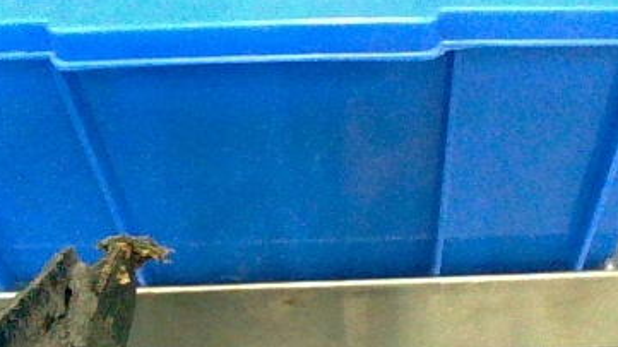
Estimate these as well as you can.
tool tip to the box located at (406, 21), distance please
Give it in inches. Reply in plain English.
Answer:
Something like 4.6 inches.
